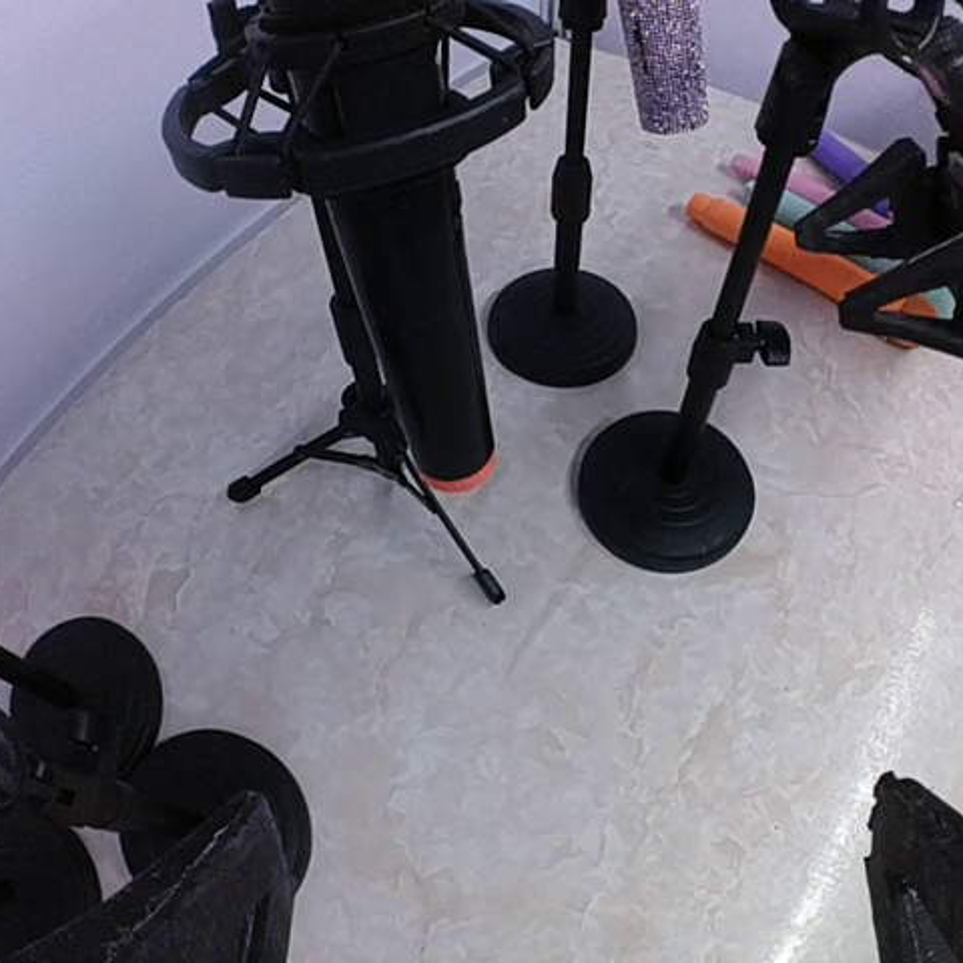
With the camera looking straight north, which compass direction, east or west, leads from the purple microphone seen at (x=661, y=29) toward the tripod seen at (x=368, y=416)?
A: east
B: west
B
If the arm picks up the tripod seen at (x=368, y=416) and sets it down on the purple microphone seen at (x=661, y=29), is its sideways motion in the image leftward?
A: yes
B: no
B
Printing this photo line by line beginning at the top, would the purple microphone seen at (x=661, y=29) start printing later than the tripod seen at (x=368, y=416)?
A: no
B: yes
A
